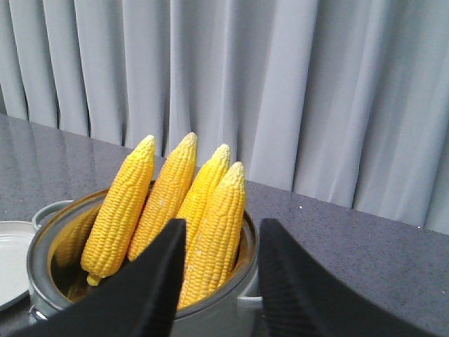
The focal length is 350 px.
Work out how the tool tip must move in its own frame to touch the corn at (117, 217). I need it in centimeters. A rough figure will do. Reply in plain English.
The gripper should go 12 cm to the left, 14 cm down and 26 cm forward.
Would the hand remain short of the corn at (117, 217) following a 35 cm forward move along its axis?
No
